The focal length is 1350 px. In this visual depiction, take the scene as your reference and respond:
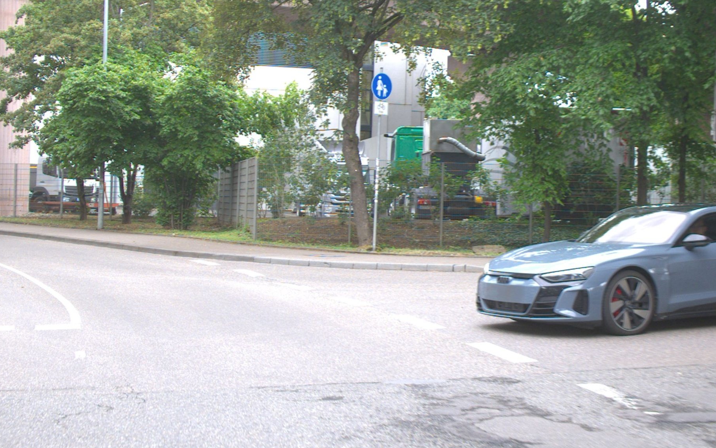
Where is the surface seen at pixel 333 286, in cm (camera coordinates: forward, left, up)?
(2154, 40, -100)

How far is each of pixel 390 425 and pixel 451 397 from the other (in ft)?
4.84

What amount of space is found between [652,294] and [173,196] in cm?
2885

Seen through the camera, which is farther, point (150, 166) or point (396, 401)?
point (150, 166)

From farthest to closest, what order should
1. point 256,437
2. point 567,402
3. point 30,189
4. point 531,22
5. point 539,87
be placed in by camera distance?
point 30,189 → point 531,22 → point 539,87 → point 567,402 → point 256,437

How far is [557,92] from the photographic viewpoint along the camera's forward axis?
29119mm

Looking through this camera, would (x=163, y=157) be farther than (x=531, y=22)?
Yes

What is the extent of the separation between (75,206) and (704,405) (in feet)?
141

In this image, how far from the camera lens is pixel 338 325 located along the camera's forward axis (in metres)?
16.0

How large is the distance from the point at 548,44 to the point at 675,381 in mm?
20275

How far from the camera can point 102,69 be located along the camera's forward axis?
39.3m

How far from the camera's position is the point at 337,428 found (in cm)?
891

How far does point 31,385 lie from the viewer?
11.2 m

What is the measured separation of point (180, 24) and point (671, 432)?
1545 inches

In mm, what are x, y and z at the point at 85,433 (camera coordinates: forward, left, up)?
(8826, 1787, -1362)

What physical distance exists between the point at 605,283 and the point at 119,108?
1024 inches

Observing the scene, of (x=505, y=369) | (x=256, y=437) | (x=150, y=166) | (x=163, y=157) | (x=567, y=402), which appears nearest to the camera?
(x=256, y=437)

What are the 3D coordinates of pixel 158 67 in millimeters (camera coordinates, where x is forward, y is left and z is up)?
(42315, 6272, 4892)

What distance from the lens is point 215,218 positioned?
43.6 meters

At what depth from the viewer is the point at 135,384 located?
36.5 ft

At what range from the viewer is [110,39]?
43856 mm

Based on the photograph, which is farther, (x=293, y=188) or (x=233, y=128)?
(x=233, y=128)

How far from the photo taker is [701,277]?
48.4 feet
